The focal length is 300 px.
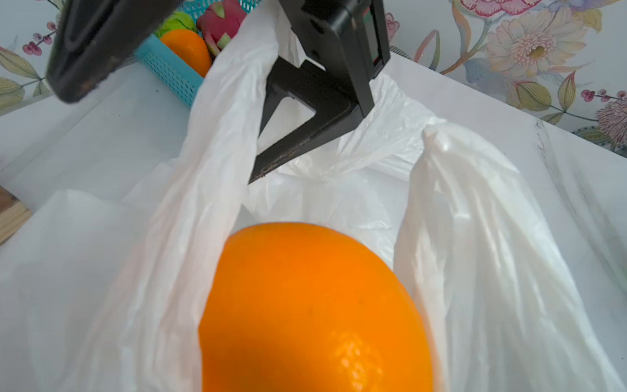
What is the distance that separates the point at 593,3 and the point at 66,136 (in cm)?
76.3

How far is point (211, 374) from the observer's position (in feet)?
0.247

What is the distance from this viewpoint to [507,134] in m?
0.485

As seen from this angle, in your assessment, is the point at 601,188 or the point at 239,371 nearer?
the point at 239,371

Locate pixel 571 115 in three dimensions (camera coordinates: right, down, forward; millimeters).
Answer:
(462, -136, 560)

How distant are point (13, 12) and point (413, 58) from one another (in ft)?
2.220

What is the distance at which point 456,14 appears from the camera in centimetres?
57.7

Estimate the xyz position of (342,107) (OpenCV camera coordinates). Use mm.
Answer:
(14, -41, 152)

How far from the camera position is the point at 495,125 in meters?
0.495

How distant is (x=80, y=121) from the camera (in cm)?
38.3

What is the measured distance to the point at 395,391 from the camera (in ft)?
0.222

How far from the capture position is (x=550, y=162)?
0.457m

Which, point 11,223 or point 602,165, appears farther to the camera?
point 602,165

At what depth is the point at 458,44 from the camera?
23.74 inches

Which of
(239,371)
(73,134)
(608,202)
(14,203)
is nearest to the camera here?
(239,371)

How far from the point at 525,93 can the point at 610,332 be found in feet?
1.392

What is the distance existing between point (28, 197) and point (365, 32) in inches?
14.81
